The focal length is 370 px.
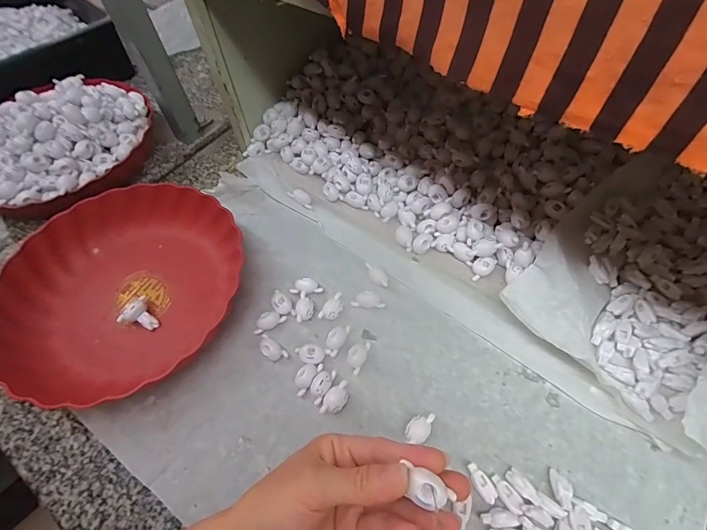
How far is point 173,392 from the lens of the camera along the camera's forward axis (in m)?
0.35

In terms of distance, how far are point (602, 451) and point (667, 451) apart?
4.7 centimetres

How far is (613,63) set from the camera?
0.17 metres

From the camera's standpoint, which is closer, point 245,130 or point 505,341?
point 505,341

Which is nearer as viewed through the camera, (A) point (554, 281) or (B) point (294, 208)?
(A) point (554, 281)

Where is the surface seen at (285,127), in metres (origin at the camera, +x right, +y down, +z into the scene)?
(-0.086, -0.175, 0.477)

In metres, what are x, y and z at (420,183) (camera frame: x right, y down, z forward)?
(0.077, -0.093, 0.428)

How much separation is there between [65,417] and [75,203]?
0.24m

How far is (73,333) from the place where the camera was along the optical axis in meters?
0.39

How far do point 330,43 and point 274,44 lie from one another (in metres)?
0.11

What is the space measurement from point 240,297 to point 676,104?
37.0 centimetres

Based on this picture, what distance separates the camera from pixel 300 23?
17.93 inches

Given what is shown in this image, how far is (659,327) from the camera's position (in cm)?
33.1

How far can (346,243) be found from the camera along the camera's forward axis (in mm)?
436

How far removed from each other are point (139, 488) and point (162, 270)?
227 mm

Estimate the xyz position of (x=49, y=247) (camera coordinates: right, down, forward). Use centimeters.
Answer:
(-33.8, -1.9, 41.7)

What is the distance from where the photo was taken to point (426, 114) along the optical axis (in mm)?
478

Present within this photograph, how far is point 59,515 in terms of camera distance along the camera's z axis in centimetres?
30.7

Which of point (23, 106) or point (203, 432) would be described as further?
point (23, 106)

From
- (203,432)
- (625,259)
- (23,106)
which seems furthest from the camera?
(23,106)

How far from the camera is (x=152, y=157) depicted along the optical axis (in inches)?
20.81

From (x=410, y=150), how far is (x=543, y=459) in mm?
348

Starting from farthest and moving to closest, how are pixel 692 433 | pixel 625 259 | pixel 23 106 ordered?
pixel 23 106
pixel 625 259
pixel 692 433
